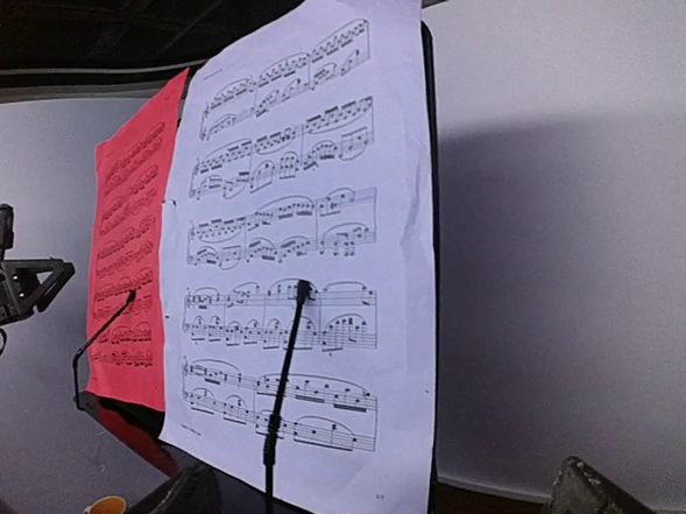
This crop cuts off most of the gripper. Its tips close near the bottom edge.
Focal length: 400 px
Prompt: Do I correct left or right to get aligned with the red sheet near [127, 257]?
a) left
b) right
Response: a)

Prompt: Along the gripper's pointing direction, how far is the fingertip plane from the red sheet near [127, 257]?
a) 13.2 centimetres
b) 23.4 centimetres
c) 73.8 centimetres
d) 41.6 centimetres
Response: b)

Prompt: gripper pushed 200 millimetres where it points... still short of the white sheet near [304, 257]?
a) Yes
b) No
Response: b)

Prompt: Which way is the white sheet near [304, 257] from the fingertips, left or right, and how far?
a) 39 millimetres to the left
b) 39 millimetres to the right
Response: a)

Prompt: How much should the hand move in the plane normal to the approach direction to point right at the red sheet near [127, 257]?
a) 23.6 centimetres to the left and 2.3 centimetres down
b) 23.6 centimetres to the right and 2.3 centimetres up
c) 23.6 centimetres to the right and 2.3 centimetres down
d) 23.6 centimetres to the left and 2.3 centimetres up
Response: a)

